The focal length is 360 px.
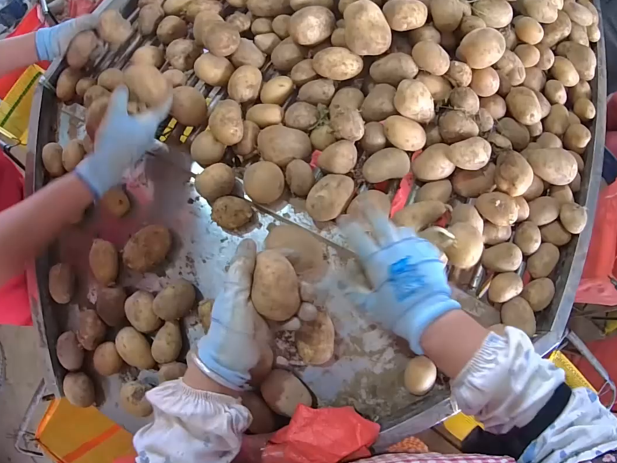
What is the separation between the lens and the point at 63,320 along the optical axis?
18.02 inches

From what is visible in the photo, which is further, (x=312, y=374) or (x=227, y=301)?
(x=312, y=374)

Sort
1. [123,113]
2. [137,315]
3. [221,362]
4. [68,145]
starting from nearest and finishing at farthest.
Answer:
[221,362], [123,113], [137,315], [68,145]

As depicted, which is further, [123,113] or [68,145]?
[68,145]

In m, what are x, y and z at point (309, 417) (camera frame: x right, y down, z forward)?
(0.001, 0.197, 0.344)

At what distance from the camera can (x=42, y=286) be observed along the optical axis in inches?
16.83

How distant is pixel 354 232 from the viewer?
37.3 centimetres

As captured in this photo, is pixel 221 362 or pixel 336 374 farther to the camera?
pixel 336 374

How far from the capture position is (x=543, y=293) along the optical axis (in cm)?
43.4

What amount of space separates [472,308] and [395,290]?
0.203 meters

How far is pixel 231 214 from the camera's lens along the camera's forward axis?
1.505ft

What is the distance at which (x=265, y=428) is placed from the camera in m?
0.410

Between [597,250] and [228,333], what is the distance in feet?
2.682

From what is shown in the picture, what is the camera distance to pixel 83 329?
41.5 centimetres

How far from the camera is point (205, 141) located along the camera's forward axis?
18.46 inches

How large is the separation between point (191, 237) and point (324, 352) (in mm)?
246

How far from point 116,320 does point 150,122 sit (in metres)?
0.277

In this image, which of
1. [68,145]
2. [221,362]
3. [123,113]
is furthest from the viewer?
[68,145]

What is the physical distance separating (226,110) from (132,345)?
0.338 meters

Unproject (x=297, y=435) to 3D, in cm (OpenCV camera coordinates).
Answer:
(-1.2, 21.8, 33.8)

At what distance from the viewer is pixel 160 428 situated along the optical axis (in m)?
0.277

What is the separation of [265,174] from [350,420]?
0.316 m

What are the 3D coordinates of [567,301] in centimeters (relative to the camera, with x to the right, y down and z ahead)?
(37.4, 9.8, 41.1)
